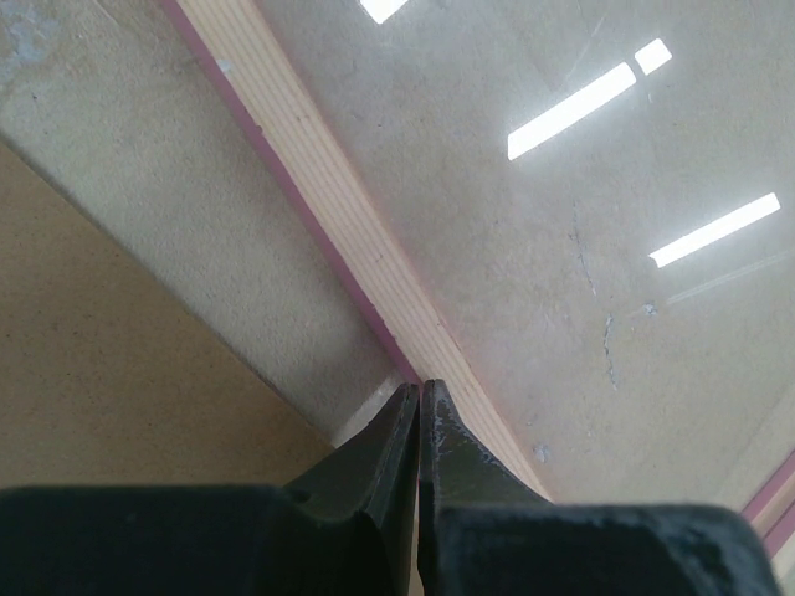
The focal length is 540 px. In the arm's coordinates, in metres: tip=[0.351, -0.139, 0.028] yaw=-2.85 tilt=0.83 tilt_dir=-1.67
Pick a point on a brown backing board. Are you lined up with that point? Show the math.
Brown backing board: at (85, 390)
Going straight down, the gripper lands at: (399, 379)
Error right in the image ≈ -0.082 m
Error up in the image ≈ 0.005 m (measured parallel to the ground, though from here the point appears below the landing spot)
Image right, in the arm's axes = (cos(yaw), sin(yaw)) = (cos(-2.85), sin(-2.85)) = (-0.958, -0.287)
Image up, in the arm's axes = (-sin(yaw), cos(yaw)) = (0.287, -0.958)
Move = error right × image right + error up × image up = -0.082 × (-0.958, -0.287) + 0.005 × (0.287, -0.958) = (0.080, 0.019) m
New position = tip + move = (0.351, -0.139) + (0.080, 0.019) = (0.431, -0.120) m
Distance to move = √(0.080² + 0.019²) = 0.082 m
Lined up (within 0.02 m)? 0.082 ≥ 0.02, so no
